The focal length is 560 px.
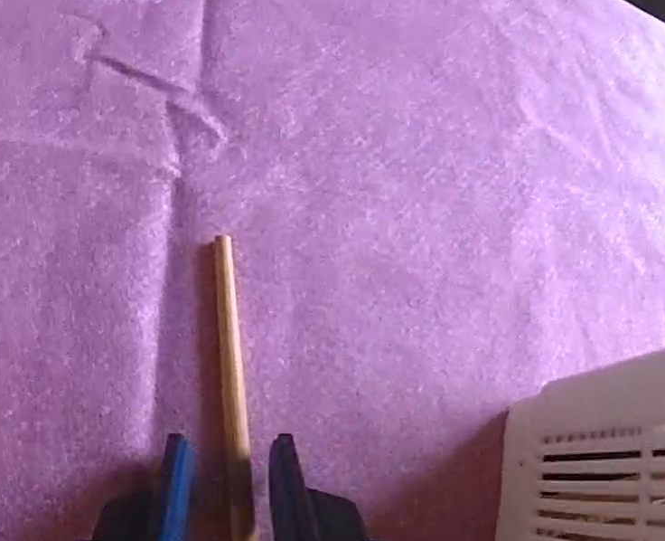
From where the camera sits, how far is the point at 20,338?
0.121 m

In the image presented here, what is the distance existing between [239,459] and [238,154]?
0.082 m

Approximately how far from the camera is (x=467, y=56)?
0.193 meters

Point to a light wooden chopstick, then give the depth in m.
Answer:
(233, 376), 0.132 m

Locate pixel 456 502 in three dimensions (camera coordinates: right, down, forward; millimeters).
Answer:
(36, 62, 141)

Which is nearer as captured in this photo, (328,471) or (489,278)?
(328,471)

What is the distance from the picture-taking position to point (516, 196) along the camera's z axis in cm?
17.8

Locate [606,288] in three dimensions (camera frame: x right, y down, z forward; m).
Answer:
(0.098, 0.004, 0.180)

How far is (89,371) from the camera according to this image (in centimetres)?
12.3

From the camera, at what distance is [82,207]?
0.444ft

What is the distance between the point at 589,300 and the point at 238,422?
0.123 m

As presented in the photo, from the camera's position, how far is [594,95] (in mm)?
211

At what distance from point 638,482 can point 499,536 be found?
5.6 cm

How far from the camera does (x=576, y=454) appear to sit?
0.116m

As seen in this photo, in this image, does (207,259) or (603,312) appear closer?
(207,259)

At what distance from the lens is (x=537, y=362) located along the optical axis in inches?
6.35

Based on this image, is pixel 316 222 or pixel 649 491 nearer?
pixel 649 491

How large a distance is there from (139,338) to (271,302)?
3.5 cm
